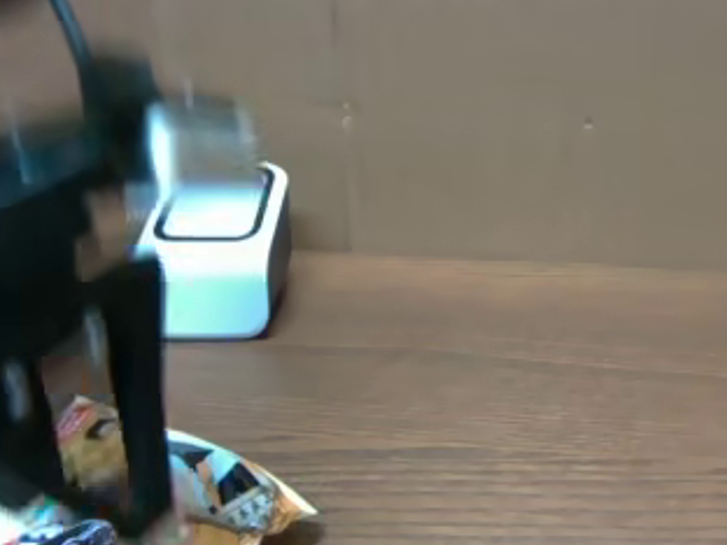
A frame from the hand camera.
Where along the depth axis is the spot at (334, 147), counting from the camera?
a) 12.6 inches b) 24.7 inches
b

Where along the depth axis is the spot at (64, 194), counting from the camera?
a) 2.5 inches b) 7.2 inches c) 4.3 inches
b

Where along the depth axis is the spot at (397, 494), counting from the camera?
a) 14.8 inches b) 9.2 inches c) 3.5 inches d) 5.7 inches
a

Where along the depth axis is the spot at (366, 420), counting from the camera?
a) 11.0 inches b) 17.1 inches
b

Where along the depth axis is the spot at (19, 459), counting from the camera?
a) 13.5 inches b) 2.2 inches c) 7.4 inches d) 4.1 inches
c

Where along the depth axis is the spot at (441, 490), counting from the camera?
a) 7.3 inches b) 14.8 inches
b

